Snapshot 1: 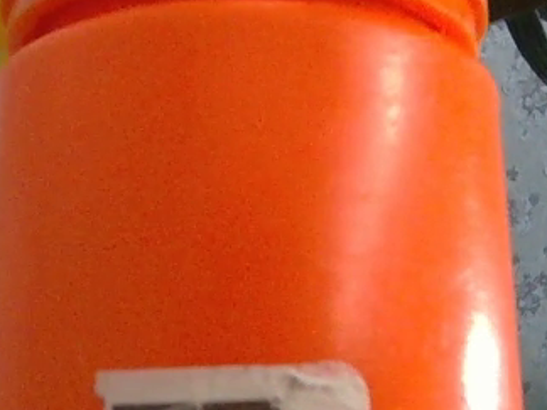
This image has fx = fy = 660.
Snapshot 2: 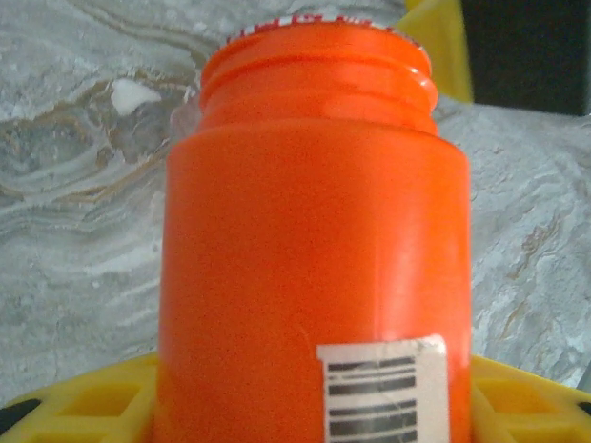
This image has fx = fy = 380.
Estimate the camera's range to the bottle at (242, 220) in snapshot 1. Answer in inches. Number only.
1.9
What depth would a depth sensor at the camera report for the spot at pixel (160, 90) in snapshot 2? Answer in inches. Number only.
7.3
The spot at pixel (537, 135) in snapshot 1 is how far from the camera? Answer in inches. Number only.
24.8
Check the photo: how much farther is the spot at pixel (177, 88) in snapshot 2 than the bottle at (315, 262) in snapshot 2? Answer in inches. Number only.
5.4
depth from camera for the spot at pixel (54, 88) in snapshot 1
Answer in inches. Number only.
2.1
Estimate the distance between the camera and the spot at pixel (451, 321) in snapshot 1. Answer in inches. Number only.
2.1
